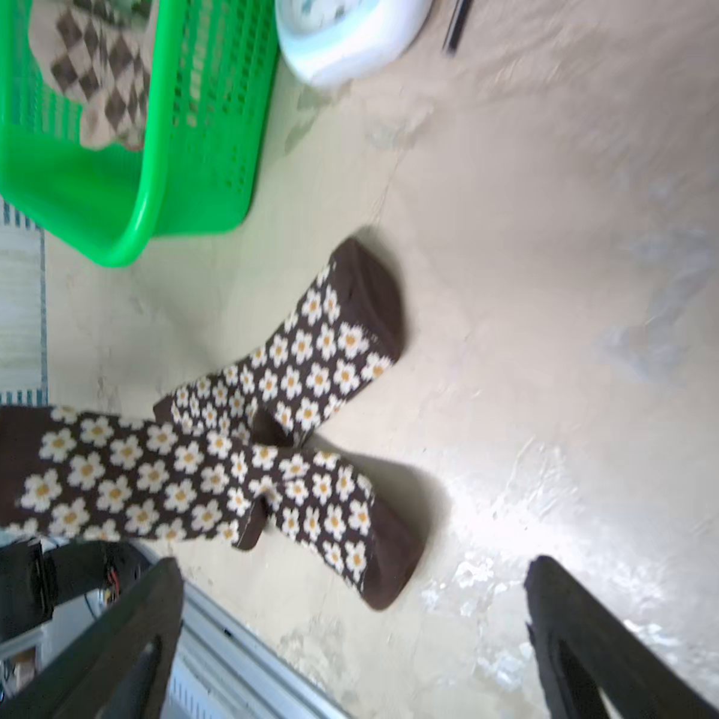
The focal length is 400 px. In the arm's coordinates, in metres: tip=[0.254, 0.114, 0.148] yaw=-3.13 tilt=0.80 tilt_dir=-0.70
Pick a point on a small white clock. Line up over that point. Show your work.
Small white clock: pixel (343, 38)
Spot straight below the gripper: (524, 472)
Offset right in the picture ≈ -0.079 m
Offset up in the picture ≈ 0.212 m
Picture right, in the arm's axes = (cos(yaw), sin(yaw)) = (cos(-3.13), sin(-3.13)) = (-1.000, -0.012)
Picture up, in the arm's axes = (-sin(yaw), cos(yaw)) = (0.012, -1.000)
Move = offset right · picture right + offset up · picture up = -0.079 · (-1.000, -0.012) + 0.212 · (0.012, -1.000) = (0.082, -0.211) m
Target = tip + move = (0.254, 0.114) + (0.082, -0.211) = (0.336, -0.097) m
Distance to move = √(0.082² + (-0.211)²) = 0.226 m
Already lined up (within 0.02 m)? 0.226 ≥ 0.02, so no
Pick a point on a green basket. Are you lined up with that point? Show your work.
Green basket: pixel (202, 56)
Spot straight below the gripper: (524, 472)
Offset right in the picture ≈ -0.159 m
Offset up in the picture ≈ 0.220 m
Picture right, in the arm's axes = (cos(yaw), sin(yaw)) = (cos(-3.13), sin(-3.13)) = (-1.000, -0.012)
Picture up, in the arm's axes = (-sin(yaw), cos(yaw)) = (0.012, -1.000)
Move = offset right · picture right + offset up · picture up = -0.159 · (-1.000, -0.012) + 0.220 · (0.012, -1.000) = (0.162, -0.218) m
Target = tip + move = (0.254, 0.114) + (0.162, -0.218) = (0.416, -0.104) m
Distance to move = √(0.162² + (-0.218)²) = 0.272 m
Lined up (within 0.02 m)? 0.272 ≥ 0.02, so no
